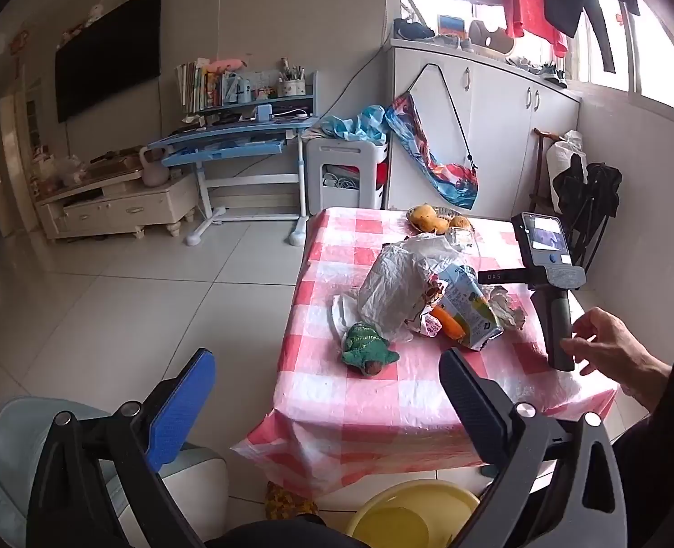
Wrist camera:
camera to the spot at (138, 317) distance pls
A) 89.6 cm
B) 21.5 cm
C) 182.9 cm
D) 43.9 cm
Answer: A
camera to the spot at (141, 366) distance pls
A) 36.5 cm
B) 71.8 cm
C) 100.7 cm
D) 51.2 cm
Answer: B
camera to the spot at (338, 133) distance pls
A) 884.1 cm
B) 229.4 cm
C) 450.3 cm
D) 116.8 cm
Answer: D
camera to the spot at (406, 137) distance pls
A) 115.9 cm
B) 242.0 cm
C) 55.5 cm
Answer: A
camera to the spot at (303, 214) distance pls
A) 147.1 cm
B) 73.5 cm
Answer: A
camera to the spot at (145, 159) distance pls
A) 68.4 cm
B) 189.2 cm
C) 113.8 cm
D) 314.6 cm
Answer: C
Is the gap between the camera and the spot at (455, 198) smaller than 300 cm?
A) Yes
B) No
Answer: A
